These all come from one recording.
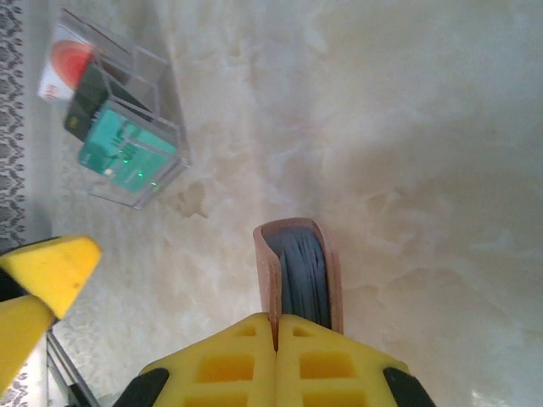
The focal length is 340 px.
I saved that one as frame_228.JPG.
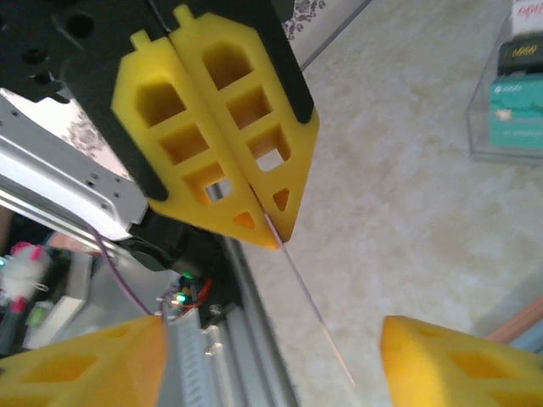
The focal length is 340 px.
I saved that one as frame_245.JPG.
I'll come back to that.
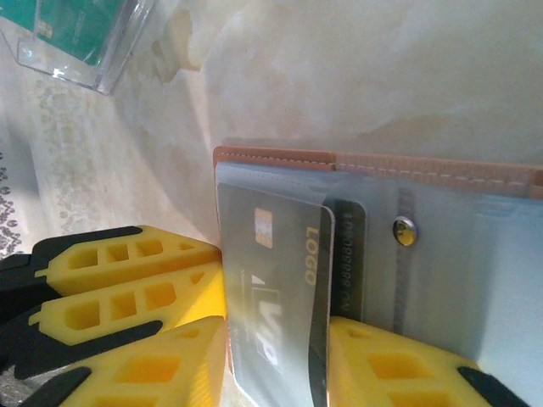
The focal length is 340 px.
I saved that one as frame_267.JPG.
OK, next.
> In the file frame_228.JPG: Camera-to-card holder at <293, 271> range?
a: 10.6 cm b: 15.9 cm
a
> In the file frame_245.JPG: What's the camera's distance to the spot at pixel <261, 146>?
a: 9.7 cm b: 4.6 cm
a
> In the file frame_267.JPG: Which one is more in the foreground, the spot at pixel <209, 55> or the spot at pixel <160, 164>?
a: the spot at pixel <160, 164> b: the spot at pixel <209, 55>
b
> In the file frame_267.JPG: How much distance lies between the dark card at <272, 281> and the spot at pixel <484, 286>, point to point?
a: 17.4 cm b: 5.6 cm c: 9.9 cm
b
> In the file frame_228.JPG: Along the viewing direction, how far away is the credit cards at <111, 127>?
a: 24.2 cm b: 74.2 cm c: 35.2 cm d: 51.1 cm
a
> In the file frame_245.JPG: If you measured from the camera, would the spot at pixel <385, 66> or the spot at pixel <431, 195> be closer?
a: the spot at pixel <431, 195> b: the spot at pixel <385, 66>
a
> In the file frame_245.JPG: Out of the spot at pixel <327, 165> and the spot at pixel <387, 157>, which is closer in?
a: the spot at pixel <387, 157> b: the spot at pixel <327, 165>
a
